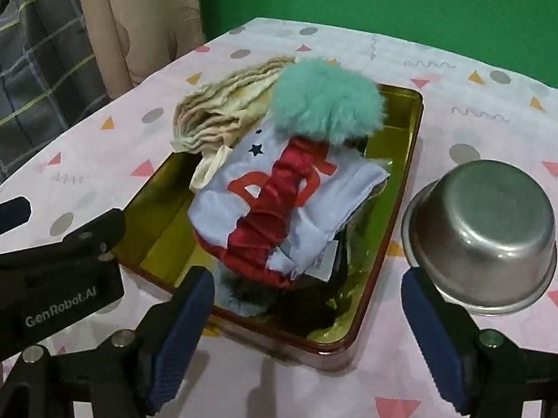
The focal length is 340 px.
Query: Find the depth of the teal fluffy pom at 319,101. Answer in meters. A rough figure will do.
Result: 0.18 m
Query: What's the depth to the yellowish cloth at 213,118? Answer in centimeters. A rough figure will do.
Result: 22 cm
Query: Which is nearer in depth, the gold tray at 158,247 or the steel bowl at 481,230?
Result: the steel bowl
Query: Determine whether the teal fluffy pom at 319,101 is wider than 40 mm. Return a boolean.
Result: true
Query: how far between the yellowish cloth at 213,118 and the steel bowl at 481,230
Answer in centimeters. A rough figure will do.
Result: 19 cm
